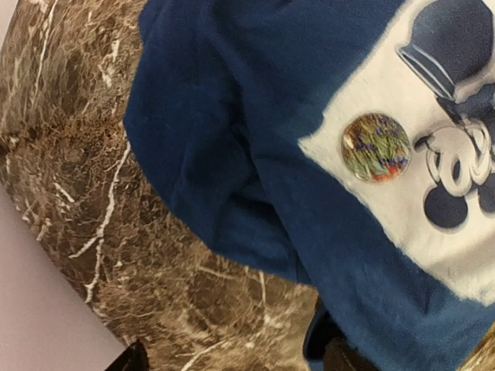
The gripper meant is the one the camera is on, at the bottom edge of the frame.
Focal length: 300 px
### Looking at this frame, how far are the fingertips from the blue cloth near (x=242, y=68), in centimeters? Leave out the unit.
14

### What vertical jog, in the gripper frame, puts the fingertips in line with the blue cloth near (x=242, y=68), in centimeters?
up: 9

